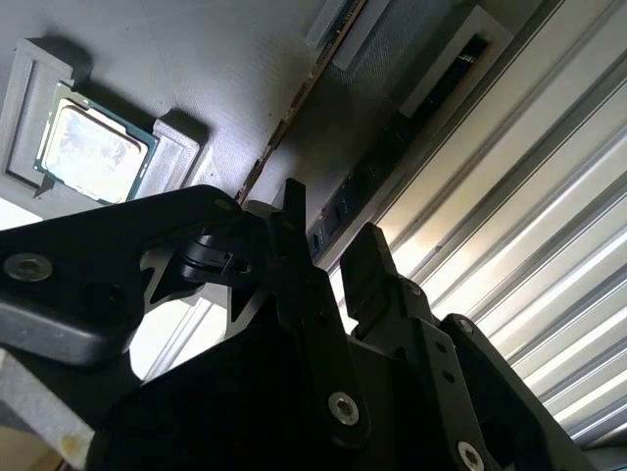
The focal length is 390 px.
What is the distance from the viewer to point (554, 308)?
0.196 m

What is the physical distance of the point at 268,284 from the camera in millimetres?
98

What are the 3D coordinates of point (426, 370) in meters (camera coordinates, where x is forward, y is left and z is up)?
(0.081, -0.024, -0.028)

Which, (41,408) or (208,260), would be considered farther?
(208,260)

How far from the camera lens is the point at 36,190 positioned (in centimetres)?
15.0

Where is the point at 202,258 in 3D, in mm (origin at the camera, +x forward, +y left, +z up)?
(106, 30, -7)

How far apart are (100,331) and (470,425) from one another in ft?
0.222

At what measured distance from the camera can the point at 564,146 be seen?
156 mm

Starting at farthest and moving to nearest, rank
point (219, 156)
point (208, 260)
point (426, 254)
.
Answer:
point (426, 254) > point (219, 156) > point (208, 260)

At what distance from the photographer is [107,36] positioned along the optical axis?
5.18 inches

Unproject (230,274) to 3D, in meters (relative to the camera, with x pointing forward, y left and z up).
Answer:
(0.111, 0.023, -0.011)

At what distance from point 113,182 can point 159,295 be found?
0.209ft

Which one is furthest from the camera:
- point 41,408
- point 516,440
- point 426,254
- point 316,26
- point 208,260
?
point 426,254

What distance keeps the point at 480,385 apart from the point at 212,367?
0.065 metres

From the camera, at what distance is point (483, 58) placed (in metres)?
0.115

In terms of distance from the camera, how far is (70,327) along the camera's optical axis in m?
0.061

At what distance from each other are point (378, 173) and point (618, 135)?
101 millimetres

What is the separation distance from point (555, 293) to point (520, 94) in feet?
0.337

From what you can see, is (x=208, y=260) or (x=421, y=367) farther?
(x=208, y=260)

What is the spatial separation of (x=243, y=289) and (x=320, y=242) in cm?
5.2

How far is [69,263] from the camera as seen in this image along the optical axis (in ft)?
0.228

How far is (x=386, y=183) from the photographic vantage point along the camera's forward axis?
0.456 feet

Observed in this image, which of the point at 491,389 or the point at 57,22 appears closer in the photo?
the point at 491,389
